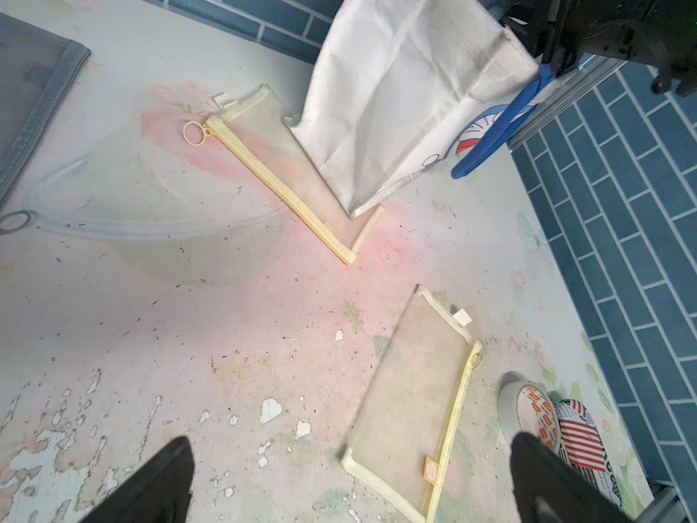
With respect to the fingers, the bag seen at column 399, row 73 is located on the right.
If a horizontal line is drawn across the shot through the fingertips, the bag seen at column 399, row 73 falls above it.
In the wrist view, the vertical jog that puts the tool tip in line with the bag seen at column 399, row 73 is 9.5 centimeters up.
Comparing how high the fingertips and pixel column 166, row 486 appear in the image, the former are higher.
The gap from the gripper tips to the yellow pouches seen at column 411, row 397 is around 30.1 centimeters.
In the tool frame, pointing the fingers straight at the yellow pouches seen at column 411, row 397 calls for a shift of 6.8 centimeters right and 21.4 centimeters down.
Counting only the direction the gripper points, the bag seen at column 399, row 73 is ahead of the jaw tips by 30.4 centimeters.
